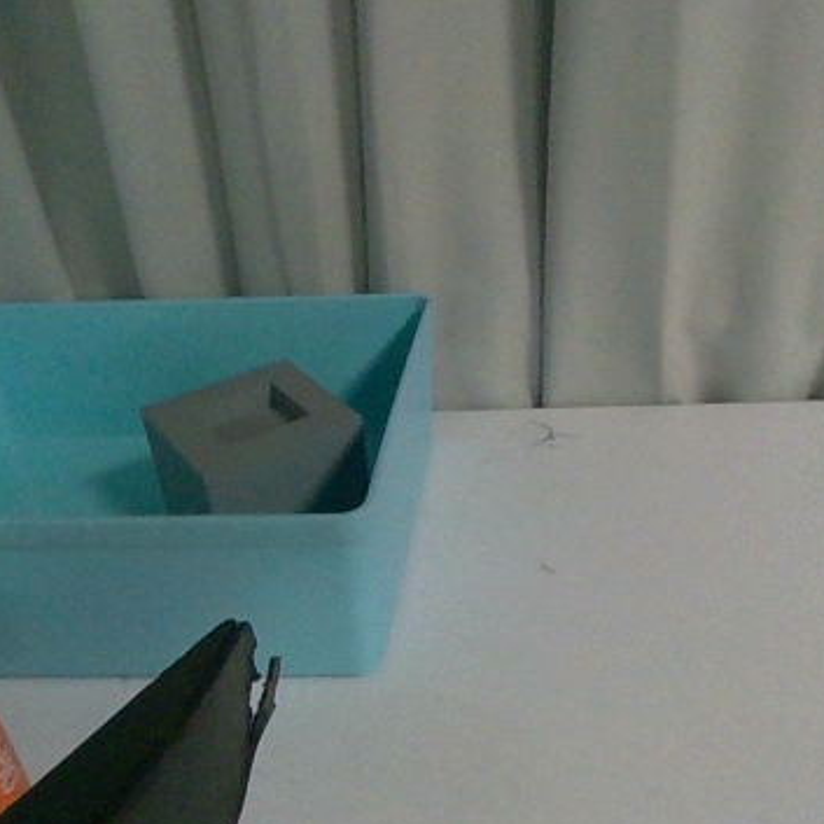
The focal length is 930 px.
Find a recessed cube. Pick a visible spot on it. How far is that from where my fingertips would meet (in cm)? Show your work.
Where the fingertips would meet: at (592, 628), depth ≈ 10.0 cm
Recessed cube: at (262, 442), depth ≈ 48.3 cm
Forward = object depth - fingertip depth = 48.3 - 10.0 = 38.3 cm
Right of the fingertips ≈ -14.1 cm
Down from the fingertips ≈ -1.1 cm
Distance = √(forward² + right² + down²) = √(38.3² + (-14.1)² + (-1.1)²) = 40.8 cm
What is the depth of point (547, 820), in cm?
38.8
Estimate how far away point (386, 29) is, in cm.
52.1
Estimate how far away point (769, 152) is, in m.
0.582
